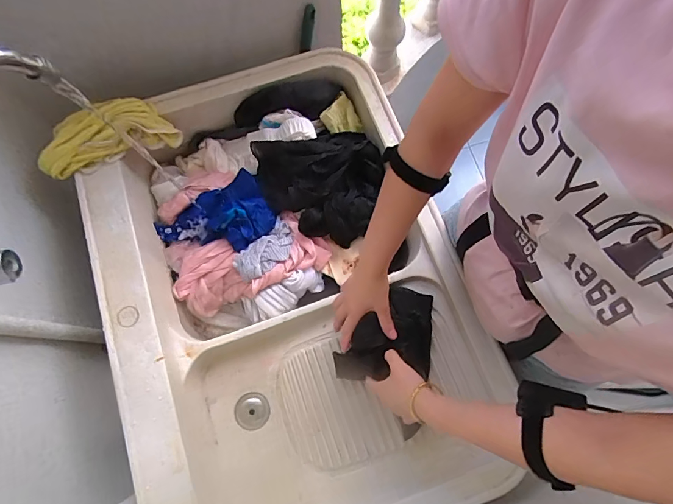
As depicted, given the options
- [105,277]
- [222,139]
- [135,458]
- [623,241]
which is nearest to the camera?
[623,241]

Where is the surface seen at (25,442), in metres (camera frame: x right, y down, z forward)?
(-0.450, 0.276, 0.565)

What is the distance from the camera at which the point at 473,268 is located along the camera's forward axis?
52.4 cm

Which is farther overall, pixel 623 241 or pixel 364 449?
pixel 364 449

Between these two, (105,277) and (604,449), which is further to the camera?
(105,277)

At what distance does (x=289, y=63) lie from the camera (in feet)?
2.538

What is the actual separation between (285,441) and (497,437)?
41.4cm

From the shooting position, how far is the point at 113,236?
679 millimetres

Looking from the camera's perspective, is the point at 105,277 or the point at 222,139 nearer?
the point at 105,277

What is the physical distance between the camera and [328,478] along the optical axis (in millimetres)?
659

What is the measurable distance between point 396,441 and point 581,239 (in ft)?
1.660

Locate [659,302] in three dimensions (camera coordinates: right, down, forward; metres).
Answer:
(0.200, 0.031, 0.241)

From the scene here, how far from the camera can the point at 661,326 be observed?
0.246 m

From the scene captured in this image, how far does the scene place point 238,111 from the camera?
0.800 m

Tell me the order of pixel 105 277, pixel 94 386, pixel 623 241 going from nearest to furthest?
pixel 623 241
pixel 105 277
pixel 94 386

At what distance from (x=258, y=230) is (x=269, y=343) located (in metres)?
0.215

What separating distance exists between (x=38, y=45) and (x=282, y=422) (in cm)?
80.7

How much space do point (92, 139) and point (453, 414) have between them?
0.721 m

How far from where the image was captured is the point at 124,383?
0.604 meters

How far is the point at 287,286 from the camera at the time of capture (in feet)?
2.420

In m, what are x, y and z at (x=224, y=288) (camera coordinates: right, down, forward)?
(-0.218, 0.071, 0.759)

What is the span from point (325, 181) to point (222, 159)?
24.7 cm

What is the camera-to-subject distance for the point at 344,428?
2.239ft
